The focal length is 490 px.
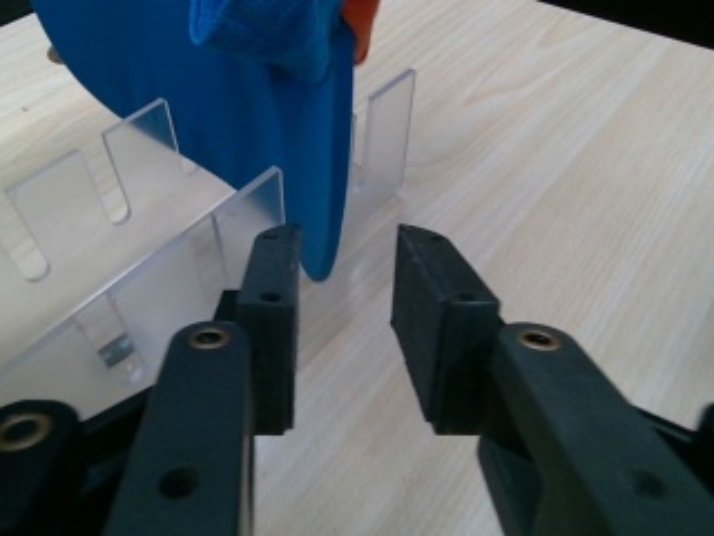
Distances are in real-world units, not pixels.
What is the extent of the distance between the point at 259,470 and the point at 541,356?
0.410 ft

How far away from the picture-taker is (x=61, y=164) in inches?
6.41

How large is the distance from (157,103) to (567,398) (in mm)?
180

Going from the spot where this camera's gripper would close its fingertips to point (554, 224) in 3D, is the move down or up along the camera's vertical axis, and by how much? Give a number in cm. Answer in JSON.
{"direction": "up", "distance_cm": 2.3}

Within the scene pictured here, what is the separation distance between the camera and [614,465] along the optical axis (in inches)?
2.16

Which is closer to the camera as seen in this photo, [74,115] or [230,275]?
[230,275]

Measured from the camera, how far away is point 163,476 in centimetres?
4.9

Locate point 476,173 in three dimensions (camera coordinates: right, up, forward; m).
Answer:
(0.062, 0.050, 0.261)

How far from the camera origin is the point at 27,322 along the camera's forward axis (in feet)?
0.60

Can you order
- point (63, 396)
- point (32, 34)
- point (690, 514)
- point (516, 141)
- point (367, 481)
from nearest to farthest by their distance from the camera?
point (690, 514), point (63, 396), point (367, 481), point (516, 141), point (32, 34)

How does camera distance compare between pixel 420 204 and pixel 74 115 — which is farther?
pixel 74 115

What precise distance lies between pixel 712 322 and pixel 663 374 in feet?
0.12

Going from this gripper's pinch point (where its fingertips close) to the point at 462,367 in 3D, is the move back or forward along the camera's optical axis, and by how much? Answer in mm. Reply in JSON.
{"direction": "back", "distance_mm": 27}

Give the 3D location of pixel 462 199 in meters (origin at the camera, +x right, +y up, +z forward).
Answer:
(0.053, 0.034, 0.248)

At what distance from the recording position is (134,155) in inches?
7.33

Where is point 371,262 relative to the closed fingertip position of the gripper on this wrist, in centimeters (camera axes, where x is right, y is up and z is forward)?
(0.6, 0.5, 11.1)

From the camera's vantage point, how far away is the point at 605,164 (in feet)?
0.87

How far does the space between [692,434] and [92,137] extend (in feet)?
1.01

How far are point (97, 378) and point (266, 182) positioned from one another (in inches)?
3.20

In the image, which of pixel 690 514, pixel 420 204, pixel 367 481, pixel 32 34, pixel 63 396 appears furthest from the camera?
pixel 32 34

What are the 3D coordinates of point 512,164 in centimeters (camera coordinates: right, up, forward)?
(8.2, 5.5, 26.5)

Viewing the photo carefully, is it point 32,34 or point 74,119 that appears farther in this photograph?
point 32,34

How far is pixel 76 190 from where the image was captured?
0.17 meters

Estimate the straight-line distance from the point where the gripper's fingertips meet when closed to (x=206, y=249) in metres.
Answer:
0.06

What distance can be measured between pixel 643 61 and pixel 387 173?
0.22 m

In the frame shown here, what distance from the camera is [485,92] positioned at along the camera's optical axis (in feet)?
1.00

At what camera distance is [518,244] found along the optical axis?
0.760 feet
